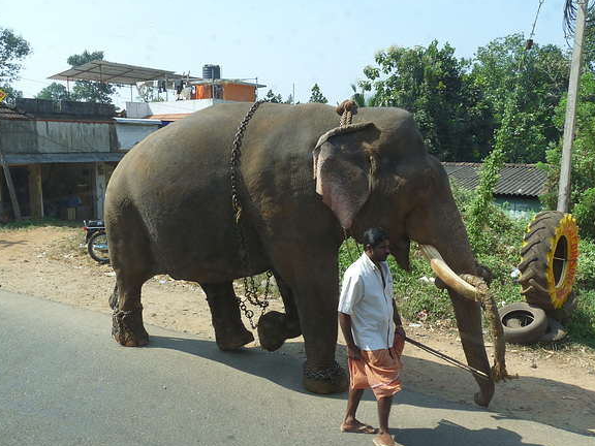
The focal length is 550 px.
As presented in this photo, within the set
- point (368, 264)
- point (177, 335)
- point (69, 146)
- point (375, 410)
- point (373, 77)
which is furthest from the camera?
point (373, 77)

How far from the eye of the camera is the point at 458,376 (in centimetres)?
522

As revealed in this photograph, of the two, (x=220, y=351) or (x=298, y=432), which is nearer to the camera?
(x=298, y=432)

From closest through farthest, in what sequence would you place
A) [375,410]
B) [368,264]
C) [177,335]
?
[368,264]
[375,410]
[177,335]

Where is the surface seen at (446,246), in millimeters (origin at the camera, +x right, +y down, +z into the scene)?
(1142, 178, 4159)

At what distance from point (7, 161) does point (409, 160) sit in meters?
14.6

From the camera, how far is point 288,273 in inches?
180

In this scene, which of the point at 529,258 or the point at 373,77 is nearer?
the point at 529,258

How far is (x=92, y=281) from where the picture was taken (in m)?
9.28

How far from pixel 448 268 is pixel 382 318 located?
28.6 inches

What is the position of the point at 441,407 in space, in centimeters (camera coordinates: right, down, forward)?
(116, 148, 435)

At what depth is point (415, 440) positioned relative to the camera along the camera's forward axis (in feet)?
12.4

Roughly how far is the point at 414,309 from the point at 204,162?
150 inches

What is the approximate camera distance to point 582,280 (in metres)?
8.74

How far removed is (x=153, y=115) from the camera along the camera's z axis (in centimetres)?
3023

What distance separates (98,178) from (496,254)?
45.2 ft

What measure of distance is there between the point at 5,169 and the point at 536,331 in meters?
14.4

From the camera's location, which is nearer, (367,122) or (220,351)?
(367,122)

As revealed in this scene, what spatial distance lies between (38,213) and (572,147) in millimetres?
15286

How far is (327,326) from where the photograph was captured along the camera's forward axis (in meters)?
4.52

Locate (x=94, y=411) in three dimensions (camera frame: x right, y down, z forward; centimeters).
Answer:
(-156, 145, 421)

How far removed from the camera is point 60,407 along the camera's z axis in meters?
4.28

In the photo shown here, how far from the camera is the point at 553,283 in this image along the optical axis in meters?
6.37
